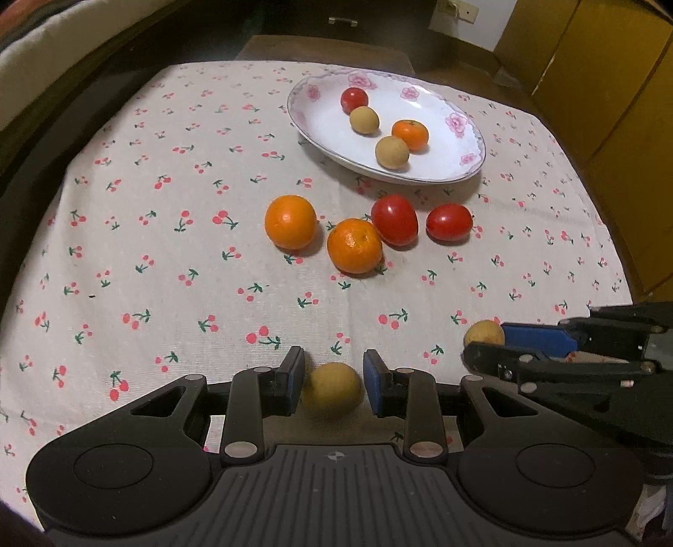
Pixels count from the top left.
is the point at (83, 383) more distant from the lens than the point at (428, 231)
[A] No [B] Yes
A
Who's farther from the camera here, the point at (592, 338) or the point at (437, 62)?
[A] the point at (592, 338) [B] the point at (437, 62)
B
I need to know which of the point at (510, 375) and the point at (468, 140) is farther from the camera.
[A] the point at (510, 375) [B] the point at (468, 140)
B
How far from the camera would you say the point at (271, 84) is?
[A] 21.3 centimeters [B] 14.6 centimeters [C] 10.0 centimeters [D] 31.1 centimeters
D
Could you tell me how far apart the point at (83, 383) and the point at (510, 375) really are?
[A] 74.9 centimeters [B] 42.6 centimeters [C] 24.2 centimeters
C
Using depth, how far is the point at (428, 231) from the point at (592, 338)?
[A] 8.5 centimeters [B] 5.2 centimeters [C] 13.9 centimeters [D] 3.1 centimeters
C
